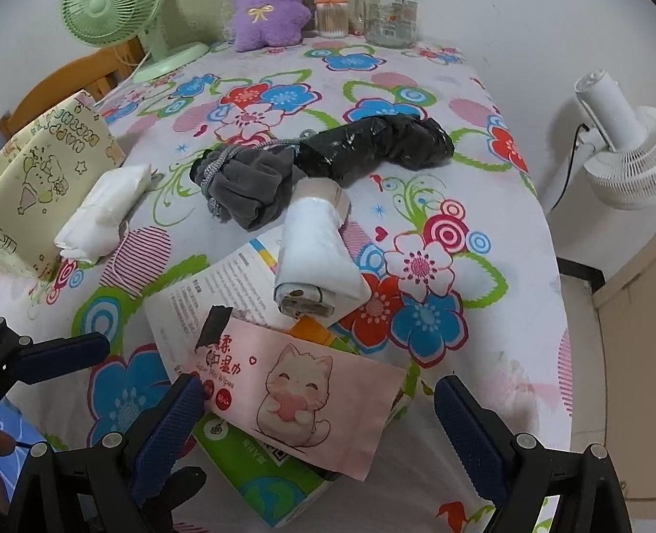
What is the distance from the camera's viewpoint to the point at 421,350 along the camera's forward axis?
0.433 ft

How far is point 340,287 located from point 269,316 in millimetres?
38

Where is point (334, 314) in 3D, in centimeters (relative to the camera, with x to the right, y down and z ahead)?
(0.3, 2.0, 12.7)

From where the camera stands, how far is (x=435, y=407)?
0.344 feet

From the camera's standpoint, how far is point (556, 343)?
0.13 meters

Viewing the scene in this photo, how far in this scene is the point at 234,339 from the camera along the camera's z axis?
110 mm

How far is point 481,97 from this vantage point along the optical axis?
278 mm

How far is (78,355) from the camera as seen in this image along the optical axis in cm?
10.1

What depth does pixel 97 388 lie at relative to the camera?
0.12 m

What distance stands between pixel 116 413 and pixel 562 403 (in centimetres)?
24.4

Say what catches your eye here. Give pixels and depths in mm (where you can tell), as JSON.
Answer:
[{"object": "yellow fabric box", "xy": [27, 178]}, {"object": "white fan", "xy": [628, 154]}, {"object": "white rolled bag", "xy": [315, 254], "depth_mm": 127}, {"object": "purple plush", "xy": [268, 7]}, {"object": "folded white cloth", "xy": [102, 216], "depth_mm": 163}, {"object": "grey drawstring pouch", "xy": [243, 188], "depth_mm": 156}]

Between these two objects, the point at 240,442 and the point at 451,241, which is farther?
the point at 451,241

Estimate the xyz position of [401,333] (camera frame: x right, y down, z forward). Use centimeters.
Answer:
(3.5, 3.2, 13.7)

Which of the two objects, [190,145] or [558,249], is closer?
[190,145]

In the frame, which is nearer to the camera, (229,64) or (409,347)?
(409,347)

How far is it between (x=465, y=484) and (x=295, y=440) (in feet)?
0.27

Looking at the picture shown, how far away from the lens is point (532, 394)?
114mm

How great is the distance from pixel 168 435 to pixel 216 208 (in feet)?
0.44
